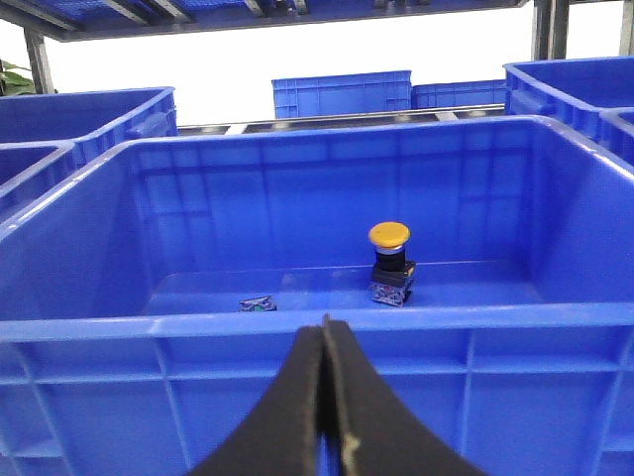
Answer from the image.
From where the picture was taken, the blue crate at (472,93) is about 1.815 m away.
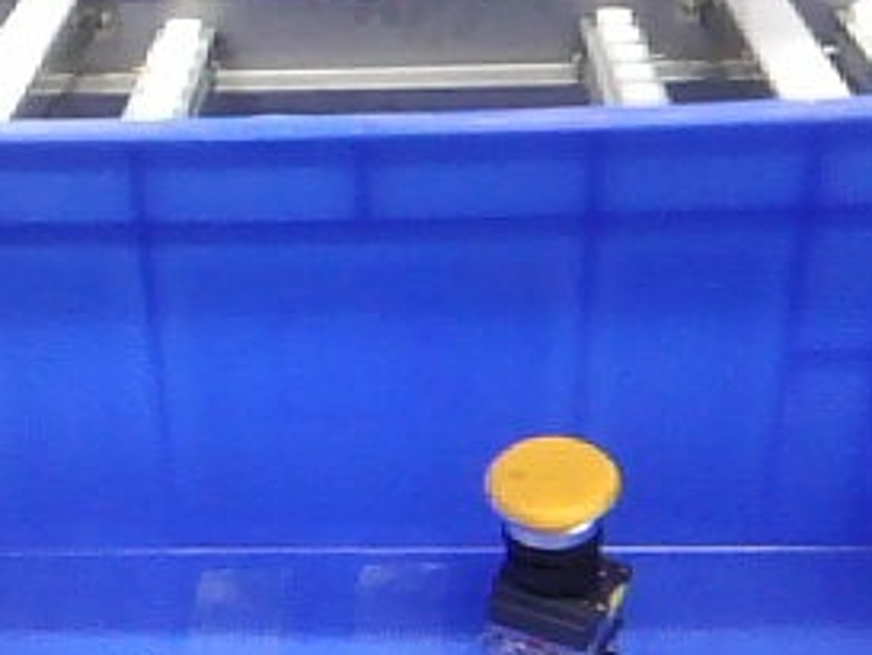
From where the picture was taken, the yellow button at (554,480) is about 0.453 m away.
